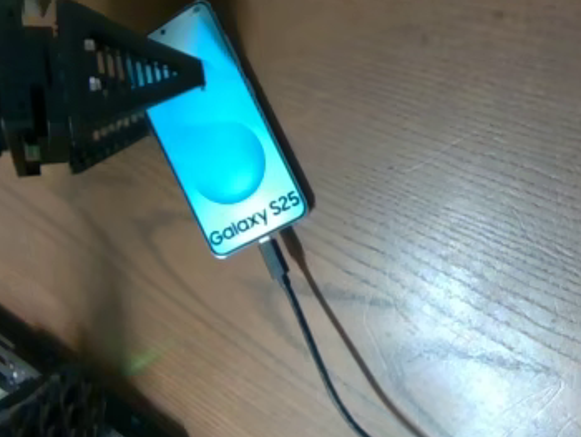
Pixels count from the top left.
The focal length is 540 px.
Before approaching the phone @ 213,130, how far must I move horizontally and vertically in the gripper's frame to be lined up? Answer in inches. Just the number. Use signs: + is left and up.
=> [3.1, -1.2]
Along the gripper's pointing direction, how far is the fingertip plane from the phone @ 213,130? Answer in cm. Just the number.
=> 24.0
